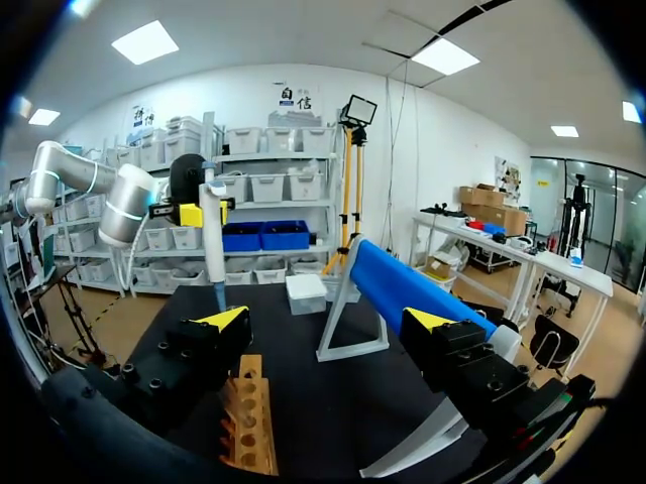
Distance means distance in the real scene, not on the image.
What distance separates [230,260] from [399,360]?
80.36 inches

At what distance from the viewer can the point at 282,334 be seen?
0.48 metres

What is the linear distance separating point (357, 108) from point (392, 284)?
162.1cm

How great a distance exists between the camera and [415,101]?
7.759ft

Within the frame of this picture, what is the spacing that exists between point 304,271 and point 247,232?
68.7 centimetres

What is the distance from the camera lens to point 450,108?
2508 millimetres

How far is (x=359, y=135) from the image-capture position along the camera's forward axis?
1775 mm

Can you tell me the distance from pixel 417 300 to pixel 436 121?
3.27m

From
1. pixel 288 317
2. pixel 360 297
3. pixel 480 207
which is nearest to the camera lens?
pixel 288 317

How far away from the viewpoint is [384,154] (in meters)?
2.43

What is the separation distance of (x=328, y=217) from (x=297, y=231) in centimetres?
42.9

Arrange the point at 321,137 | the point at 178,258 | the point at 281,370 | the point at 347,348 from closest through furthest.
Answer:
1. the point at 281,370
2. the point at 347,348
3. the point at 321,137
4. the point at 178,258

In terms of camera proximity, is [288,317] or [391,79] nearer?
[288,317]

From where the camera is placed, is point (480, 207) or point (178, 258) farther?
point (480, 207)

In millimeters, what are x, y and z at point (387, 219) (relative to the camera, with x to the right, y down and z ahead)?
(758, -213, 2631)

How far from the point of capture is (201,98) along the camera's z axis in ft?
5.82

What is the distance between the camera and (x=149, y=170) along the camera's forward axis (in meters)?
1.42

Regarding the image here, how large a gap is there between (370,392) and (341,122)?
1.69 metres

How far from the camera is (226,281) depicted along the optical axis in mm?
1759

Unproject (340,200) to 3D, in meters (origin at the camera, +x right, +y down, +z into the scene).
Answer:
(0.117, -0.319, 1.872)

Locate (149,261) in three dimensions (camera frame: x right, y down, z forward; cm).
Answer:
(-202.1, 29.2, 178.8)

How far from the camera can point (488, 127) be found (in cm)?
276.3

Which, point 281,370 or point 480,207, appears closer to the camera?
point 281,370
